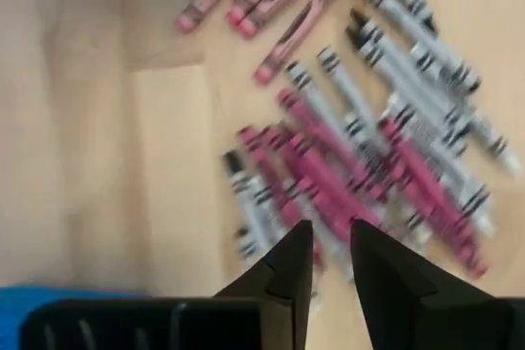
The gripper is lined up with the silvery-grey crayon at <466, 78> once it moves 8 centimeters right and 5 centimeters up.
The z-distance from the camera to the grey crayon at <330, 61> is 17 centimeters.
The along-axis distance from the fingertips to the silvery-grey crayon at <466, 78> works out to 8 centimeters.
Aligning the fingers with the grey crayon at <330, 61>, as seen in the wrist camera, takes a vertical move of 5 centimeters up.
